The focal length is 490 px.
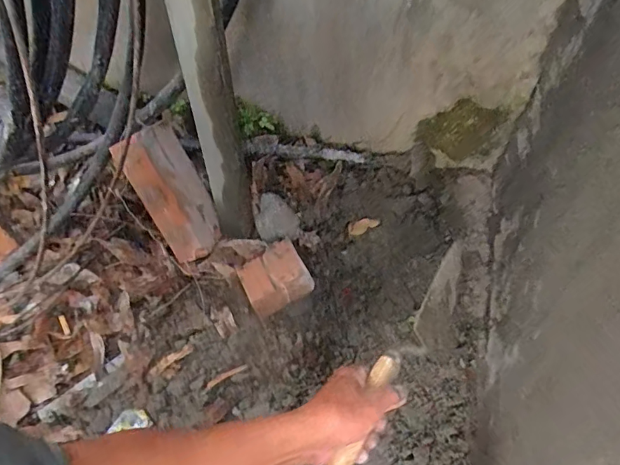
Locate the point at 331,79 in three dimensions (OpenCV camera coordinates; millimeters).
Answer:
(34, -239, 772)

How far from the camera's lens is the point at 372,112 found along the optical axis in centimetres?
79.2

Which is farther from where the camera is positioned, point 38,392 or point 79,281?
point 79,281

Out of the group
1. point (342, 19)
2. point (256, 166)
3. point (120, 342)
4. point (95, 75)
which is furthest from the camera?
point (256, 166)

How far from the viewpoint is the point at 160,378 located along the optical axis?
70.2 cm

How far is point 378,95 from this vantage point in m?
0.759

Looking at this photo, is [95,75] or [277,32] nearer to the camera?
[95,75]

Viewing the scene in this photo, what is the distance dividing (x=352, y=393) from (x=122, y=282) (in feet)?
1.529

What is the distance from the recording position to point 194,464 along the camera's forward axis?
0.410 metres

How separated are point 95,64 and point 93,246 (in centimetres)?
37.1

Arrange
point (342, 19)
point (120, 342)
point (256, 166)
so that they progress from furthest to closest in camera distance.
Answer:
point (256, 166) → point (120, 342) → point (342, 19)

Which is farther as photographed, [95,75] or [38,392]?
[38,392]

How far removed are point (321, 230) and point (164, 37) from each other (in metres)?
0.406

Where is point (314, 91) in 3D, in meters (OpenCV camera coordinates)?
(0.008, -0.229, 0.802)

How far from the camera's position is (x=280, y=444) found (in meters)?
0.451

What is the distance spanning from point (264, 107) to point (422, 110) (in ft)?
0.886

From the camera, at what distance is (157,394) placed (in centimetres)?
69.6

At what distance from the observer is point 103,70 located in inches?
22.25

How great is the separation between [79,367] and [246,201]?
34.9 cm

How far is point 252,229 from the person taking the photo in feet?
2.669

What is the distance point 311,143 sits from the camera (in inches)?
33.18

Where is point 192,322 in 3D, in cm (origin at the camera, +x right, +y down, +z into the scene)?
(-17.6, 13.5, 73.8)

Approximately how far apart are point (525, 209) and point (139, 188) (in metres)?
0.534
